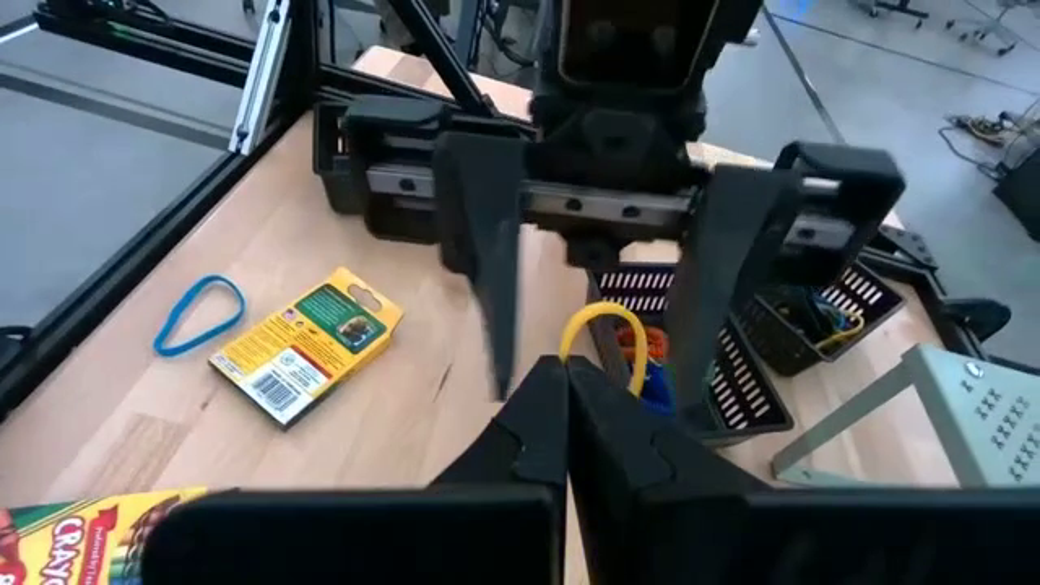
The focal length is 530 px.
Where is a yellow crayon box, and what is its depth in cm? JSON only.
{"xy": [327, 333], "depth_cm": 37.0}
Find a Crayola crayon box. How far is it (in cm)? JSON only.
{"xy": [73, 541], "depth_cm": 25.8}
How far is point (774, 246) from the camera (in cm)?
17.2
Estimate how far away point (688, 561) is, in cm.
4.7
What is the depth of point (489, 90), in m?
0.69
